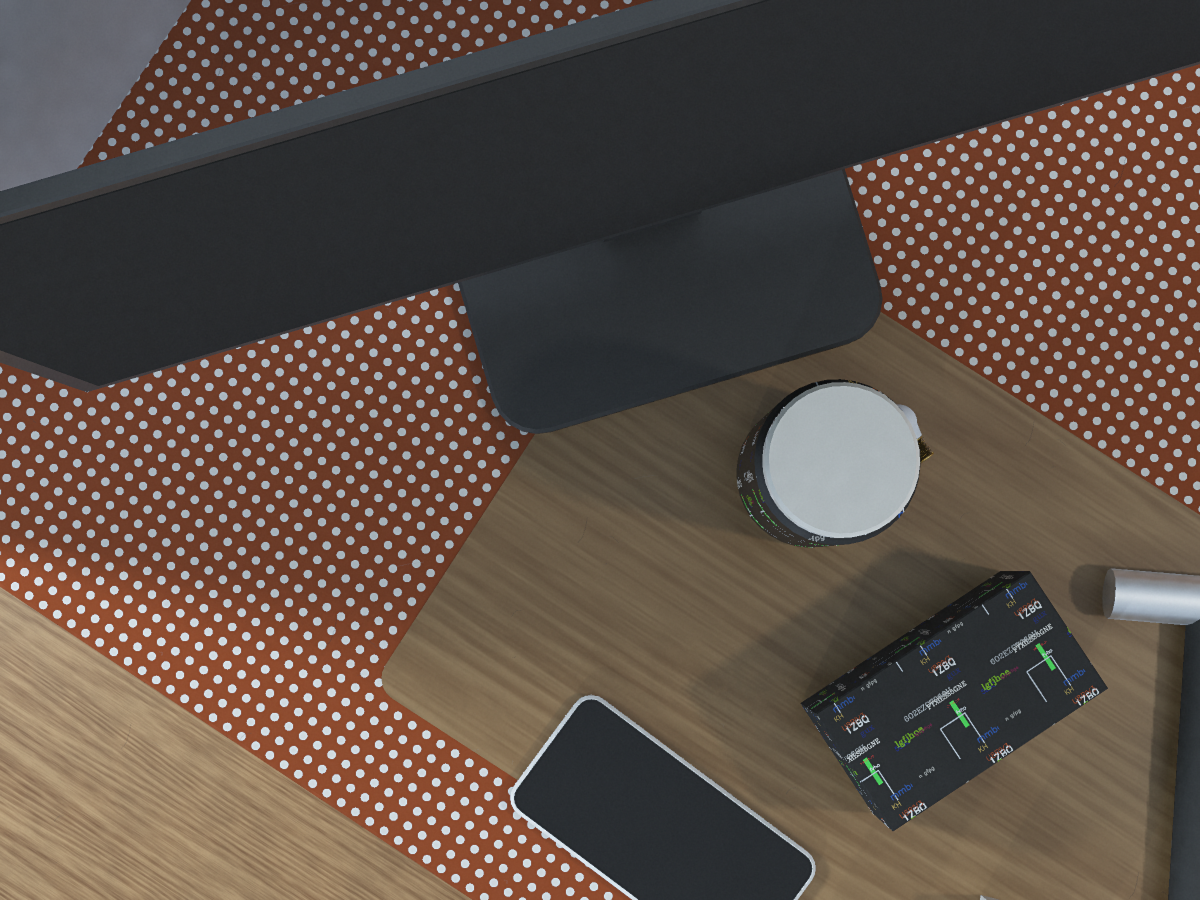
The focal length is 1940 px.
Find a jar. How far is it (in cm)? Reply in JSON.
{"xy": [829, 465], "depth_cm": 90.8}
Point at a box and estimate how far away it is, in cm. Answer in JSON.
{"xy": [953, 696], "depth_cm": 97.5}
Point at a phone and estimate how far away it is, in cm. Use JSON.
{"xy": [652, 816], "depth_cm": 103.6}
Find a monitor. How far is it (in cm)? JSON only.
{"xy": [556, 185], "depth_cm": 81.3}
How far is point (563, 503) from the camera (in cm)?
105.5
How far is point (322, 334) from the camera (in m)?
1.061
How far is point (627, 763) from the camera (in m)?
1.038
